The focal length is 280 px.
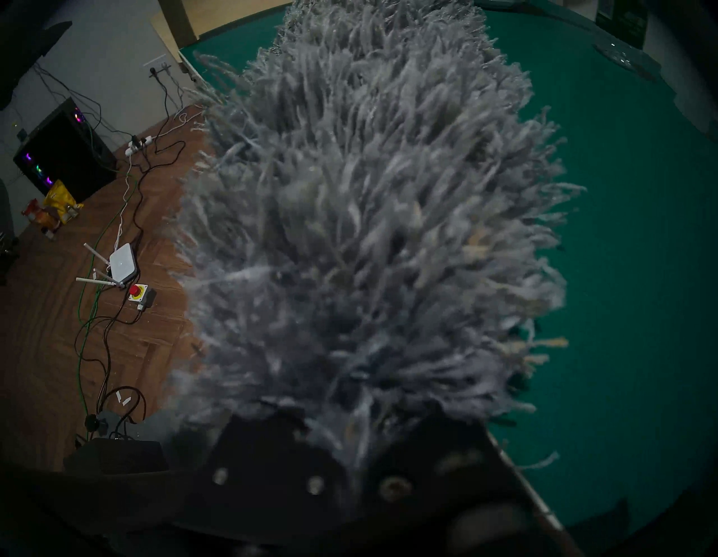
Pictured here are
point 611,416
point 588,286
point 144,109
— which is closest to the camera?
point 611,416

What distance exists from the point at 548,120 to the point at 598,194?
2.34 inches

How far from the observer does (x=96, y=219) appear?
1.332 meters

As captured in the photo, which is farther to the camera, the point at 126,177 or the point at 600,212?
the point at 126,177

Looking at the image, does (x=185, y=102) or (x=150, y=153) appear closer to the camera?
(x=150, y=153)

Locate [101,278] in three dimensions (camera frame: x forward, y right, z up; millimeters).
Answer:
(1099, -1184, -7)

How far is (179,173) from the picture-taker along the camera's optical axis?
55.79 inches

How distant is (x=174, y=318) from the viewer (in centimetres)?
97.3

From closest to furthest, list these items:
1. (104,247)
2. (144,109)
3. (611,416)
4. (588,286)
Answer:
(611,416), (588,286), (104,247), (144,109)

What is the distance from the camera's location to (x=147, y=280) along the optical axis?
107.1cm

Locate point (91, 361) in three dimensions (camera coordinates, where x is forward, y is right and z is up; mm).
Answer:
(918, -1078, -344)

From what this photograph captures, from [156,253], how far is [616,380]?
145.4cm

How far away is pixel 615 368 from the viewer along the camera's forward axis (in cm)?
7.7

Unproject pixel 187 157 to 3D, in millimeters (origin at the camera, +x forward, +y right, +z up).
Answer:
(1483, -986, 708)

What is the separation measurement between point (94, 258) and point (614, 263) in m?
1.774

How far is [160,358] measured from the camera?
2.964 feet

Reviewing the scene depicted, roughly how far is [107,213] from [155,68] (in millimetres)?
1090

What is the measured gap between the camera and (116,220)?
1298 millimetres

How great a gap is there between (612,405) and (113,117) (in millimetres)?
2625

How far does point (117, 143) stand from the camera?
5.588 ft

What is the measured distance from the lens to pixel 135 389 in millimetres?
855

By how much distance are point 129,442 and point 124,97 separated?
7.199 feet

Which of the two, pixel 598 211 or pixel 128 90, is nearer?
pixel 598 211
